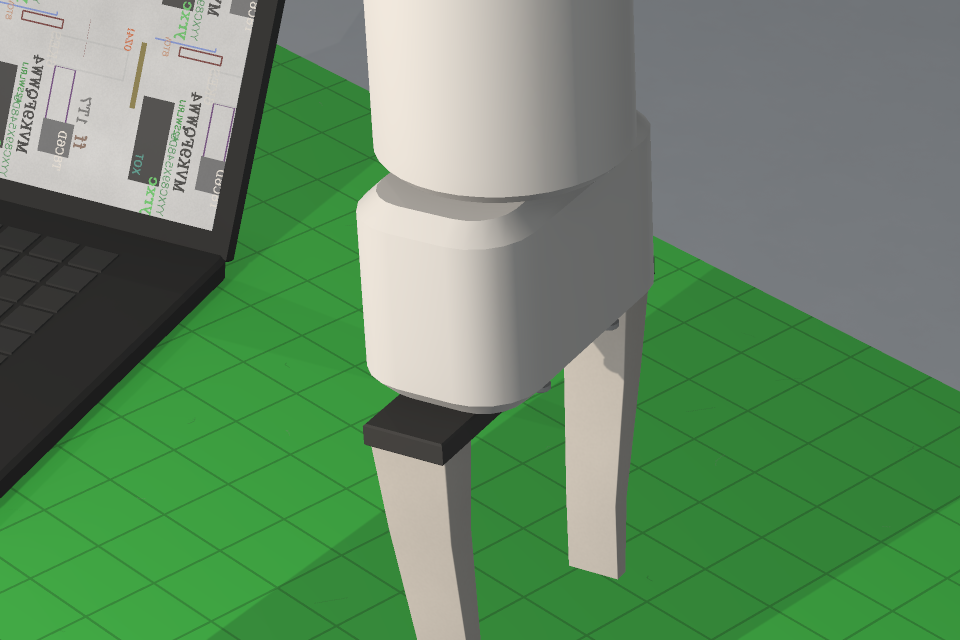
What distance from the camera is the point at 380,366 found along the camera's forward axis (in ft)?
2.740

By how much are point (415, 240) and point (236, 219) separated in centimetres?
70.7

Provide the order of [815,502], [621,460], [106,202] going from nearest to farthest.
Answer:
[621,460] < [815,502] < [106,202]

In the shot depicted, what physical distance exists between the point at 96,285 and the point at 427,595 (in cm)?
65.1

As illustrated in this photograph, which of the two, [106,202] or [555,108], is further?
[106,202]

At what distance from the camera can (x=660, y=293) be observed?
5.000ft

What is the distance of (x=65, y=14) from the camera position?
1531 millimetres

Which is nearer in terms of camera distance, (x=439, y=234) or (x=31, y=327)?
(x=439, y=234)

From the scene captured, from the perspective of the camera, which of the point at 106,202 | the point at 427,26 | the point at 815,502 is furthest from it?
the point at 106,202

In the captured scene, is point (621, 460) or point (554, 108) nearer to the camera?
point (554, 108)

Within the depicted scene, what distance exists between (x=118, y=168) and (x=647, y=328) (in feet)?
0.790

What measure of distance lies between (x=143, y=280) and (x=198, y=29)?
4.41 inches

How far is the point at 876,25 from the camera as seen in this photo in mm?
3329

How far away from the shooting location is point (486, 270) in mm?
808

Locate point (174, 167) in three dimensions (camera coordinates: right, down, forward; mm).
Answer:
(-132, -66, 1517)

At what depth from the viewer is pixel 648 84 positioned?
3.202 meters

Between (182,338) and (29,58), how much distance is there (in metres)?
0.156

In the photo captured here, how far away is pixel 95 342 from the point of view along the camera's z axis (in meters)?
1.446

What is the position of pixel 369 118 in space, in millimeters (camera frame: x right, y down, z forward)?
(-52, -95, 1655)

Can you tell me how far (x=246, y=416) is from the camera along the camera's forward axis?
142.4cm

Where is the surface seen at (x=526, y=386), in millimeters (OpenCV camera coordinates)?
(11, 16, 827)

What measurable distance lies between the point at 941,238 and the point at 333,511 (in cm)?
167.4

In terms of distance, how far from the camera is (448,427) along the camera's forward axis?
82.8 centimetres
